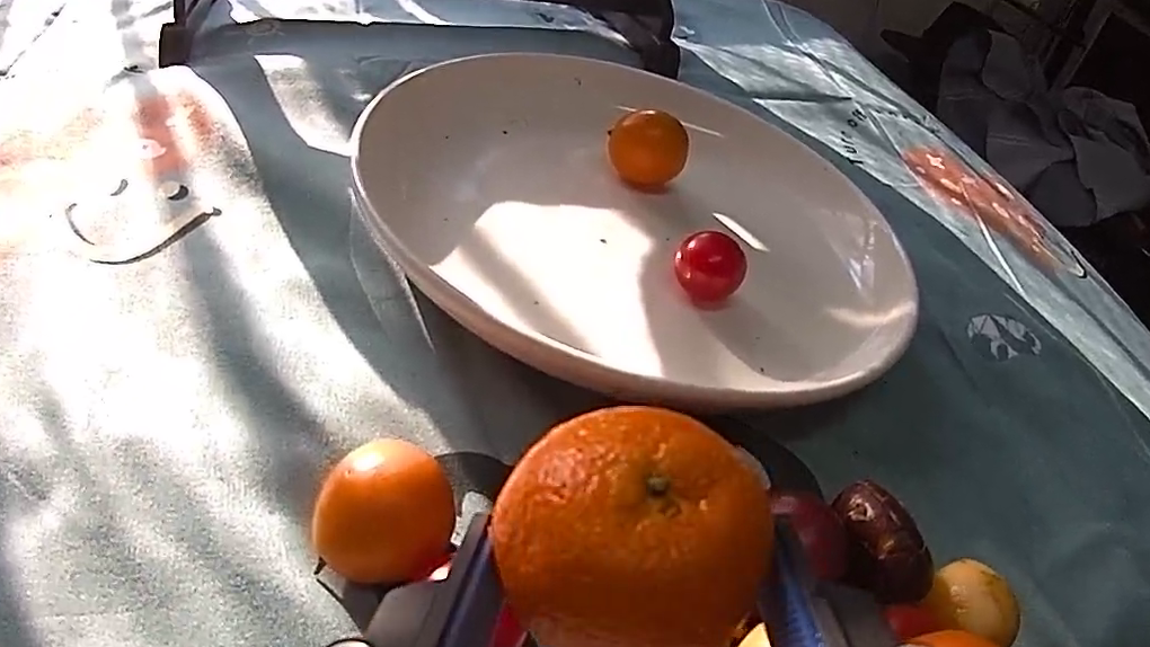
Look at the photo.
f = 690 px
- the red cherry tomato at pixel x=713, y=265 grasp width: 3 cm.
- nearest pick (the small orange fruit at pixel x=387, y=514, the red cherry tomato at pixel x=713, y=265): The small orange fruit.
